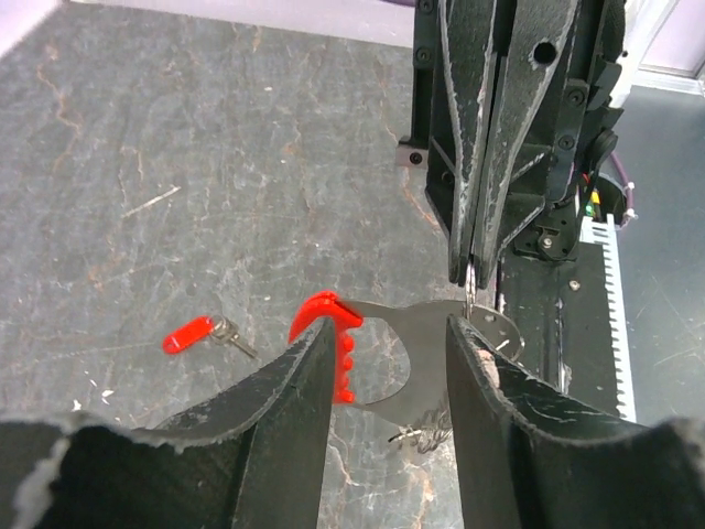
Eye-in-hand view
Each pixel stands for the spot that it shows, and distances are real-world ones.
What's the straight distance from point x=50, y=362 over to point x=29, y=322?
51 mm.
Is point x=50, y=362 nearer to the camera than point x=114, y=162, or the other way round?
Point x=50, y=362.
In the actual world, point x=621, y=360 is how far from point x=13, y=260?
610 mm.
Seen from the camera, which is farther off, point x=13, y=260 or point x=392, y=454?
Point x=13, y=260.
